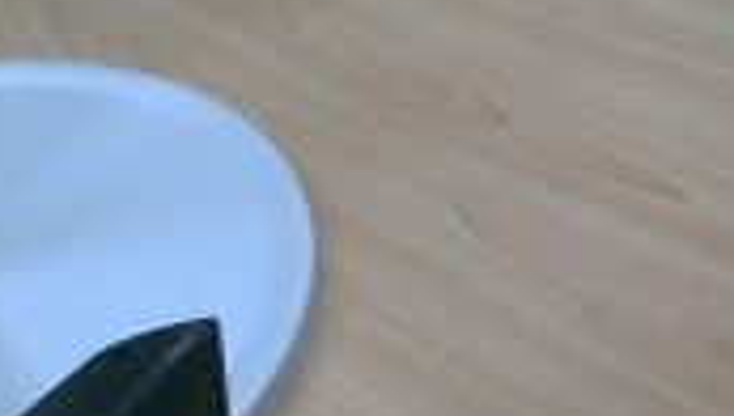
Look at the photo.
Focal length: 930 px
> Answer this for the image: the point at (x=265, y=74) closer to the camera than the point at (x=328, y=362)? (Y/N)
N
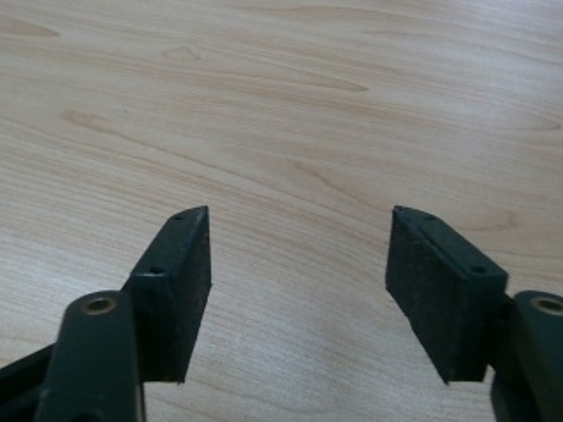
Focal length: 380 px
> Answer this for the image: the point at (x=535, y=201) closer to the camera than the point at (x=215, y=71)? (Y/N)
Y
